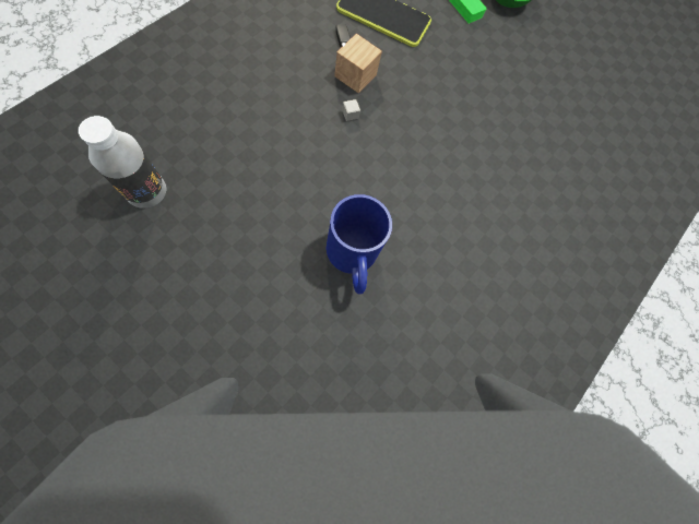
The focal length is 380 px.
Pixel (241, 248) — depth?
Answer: 0.481 meters
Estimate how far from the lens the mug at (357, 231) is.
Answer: 0.501 meters
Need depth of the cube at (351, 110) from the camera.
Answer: 0.539 meters
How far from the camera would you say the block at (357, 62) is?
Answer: 0.533 meters
